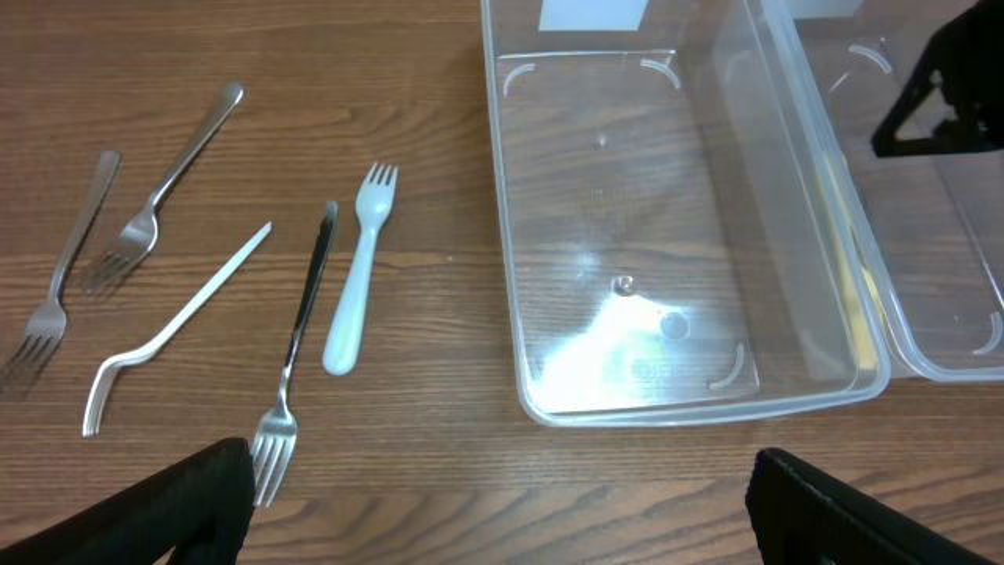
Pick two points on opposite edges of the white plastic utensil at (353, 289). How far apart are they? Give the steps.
Physical size ≈ 15.5 cm
Edge pixels: (335, 373), (382, 165)
Size in the image = sqrt((382 - 335)^2 + (373 - 165)^2) = 213 px
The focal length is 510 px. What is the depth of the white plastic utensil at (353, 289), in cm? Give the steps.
Depth = focal length * physical size / size in the image = 510 * 15.5 / 213 = 37.1 cm
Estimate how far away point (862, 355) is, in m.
0.251
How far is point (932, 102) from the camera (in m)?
0.288
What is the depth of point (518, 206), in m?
0.375
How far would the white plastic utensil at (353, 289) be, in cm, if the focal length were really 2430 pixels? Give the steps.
Depth = focal length * physical size / size in the image = 2430 * 15.5 / 213 = 176.8 cm
